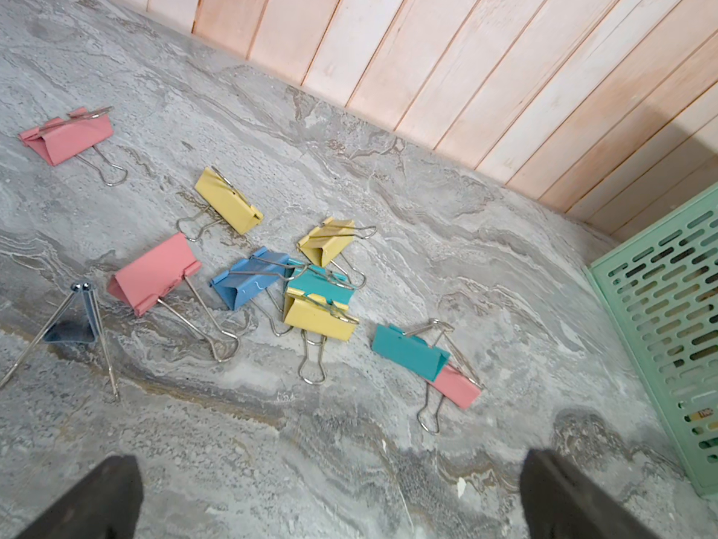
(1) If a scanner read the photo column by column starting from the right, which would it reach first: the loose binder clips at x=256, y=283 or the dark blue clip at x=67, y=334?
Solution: The loose binder clips.
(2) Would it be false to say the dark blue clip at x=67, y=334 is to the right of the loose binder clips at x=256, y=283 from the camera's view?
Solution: Yes.
